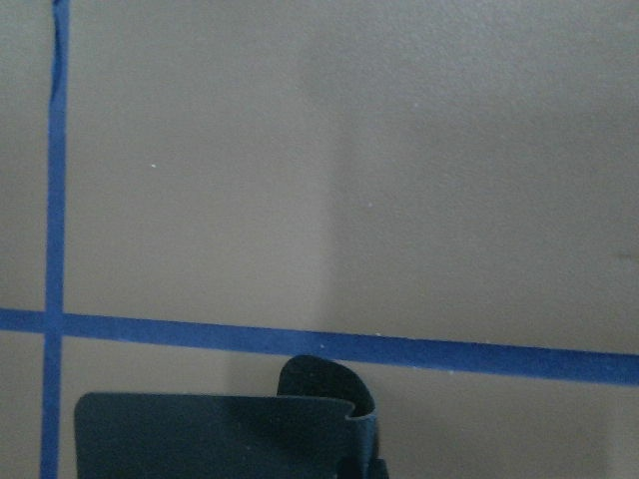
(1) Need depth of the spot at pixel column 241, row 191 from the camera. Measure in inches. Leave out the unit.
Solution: 7.3
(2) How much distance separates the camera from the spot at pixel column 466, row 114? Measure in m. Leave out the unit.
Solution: 0.162
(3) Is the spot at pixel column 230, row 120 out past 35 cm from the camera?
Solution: Nope
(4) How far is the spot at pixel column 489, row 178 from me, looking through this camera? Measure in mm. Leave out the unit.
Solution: 160
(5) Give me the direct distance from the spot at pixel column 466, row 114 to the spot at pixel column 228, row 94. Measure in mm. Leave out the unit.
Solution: 93
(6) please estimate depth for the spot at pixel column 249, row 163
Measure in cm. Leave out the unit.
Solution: 18.4
